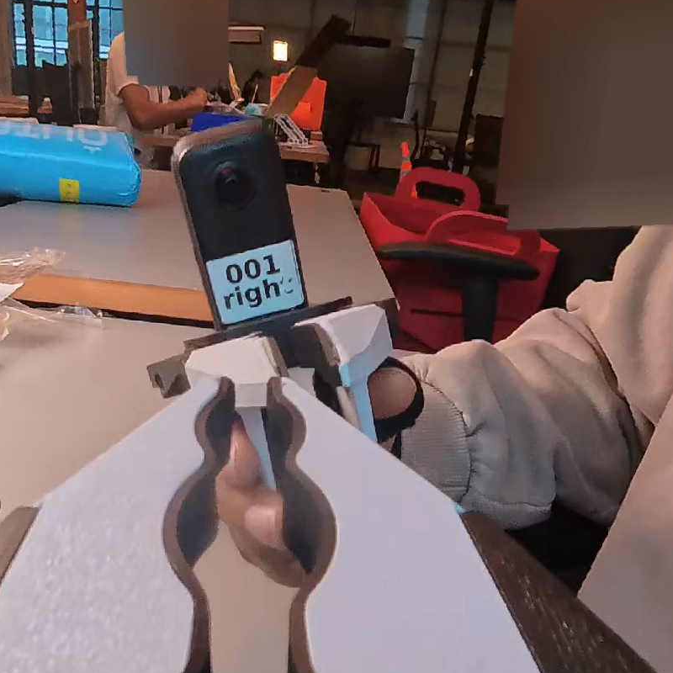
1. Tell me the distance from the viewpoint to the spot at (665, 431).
The camera's distance to the spot at (665, 431) comes out to 31.5 cm.
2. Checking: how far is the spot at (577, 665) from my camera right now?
In camera coordinates, the spot at (577, 665) has a depth of 7.3 cm.
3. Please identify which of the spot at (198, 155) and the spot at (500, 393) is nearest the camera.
Of the spot at (500, 393) and the spot at (198, 155), the one nearer the lens is the spot at (198, 155).
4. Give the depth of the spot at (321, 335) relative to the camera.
The depth at the spot at (321, 335) is 17.8 cm.
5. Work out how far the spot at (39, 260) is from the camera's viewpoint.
The spot at (39, 260) sits 66.6 cm from the camera.
